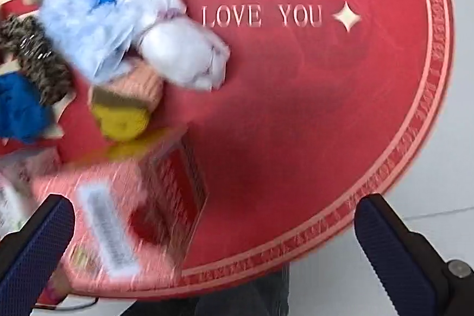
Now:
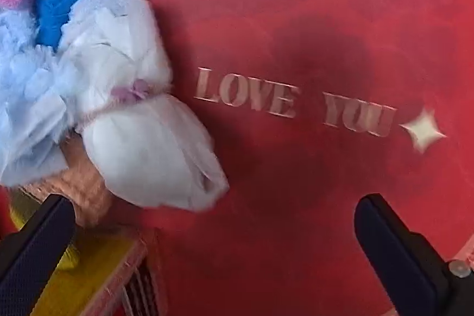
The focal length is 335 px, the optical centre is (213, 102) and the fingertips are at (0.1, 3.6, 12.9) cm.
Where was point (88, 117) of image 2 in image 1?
[145, 30]
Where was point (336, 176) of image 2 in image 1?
[299, 55]
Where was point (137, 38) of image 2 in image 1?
out of view
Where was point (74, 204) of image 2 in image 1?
[139, 92]
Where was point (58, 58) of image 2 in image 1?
[119, 7]
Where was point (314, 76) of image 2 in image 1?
out of view
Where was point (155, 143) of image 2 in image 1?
[187, 36]
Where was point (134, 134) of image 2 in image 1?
[174, 33]
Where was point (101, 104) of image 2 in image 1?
[152, 21]
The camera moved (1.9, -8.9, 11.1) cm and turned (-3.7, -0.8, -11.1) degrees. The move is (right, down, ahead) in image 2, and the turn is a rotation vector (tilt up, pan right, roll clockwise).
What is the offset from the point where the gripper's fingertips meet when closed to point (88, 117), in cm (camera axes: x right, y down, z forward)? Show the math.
Same point in image 1: (145, 30)
Lens distortion: small
Without the rotation = (145, 30) rotated by (3.7, 0.8, 11.1) degrees = (166, -4)
Disparity in y = -4 - 117 = -121 px
Pixels from centre = -4 - 102 = -106 px
Depth = (focal length * move down - pixels from centre * move ahead) / disparity = (335 * (-8.9) - (-106) * 11.1) / (-121) = (-2981.5 - (-1176.6)) / (-121) = -1804.9 / (-121) = 14.9 cm
Right of the camera ≈ -5.9 cm
Down from the camera ≈ 0.7 cm
From the fingertips = (right, down, depth) - fingertips = (-5.9, 0.7, 14.9) - (0.1, 3.6, 12.9) = (-6.0, -2.9, 2.0) cm
Would closing now pinch that exact spot? no
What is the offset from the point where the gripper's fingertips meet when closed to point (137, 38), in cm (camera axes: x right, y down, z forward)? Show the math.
Same point in image 1: out of view, so can't triangulate
Depth by eye ≈ 15.0 cm
Right of the camera = (x - centre x) * depth / focal length = (137 - 213) * 15.0 / 335 = -3.4 cm
Down from the camera = (y - centre y) * depth / focal length = (38 - 102) * 15.0 / 335 = -2.9 cm
From the fingertips = (right, down, depth) - fingertips = (-3.4, -2.9, 15.0) - (0.1, 3.6, 12.9) = (-3.5, -6.5, 2.1) cm
Would closing now pinch that exact spot? no
